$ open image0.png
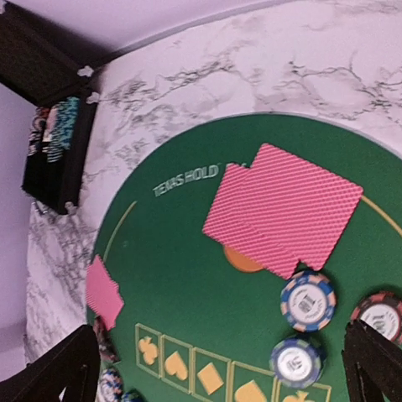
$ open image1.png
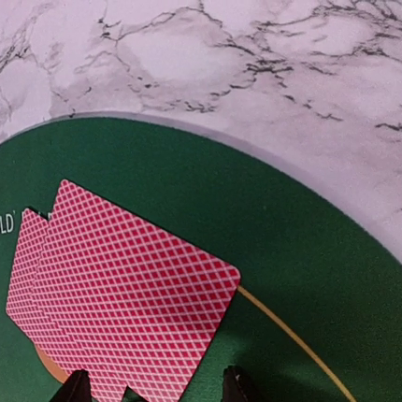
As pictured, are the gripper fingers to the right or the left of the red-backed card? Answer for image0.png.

left

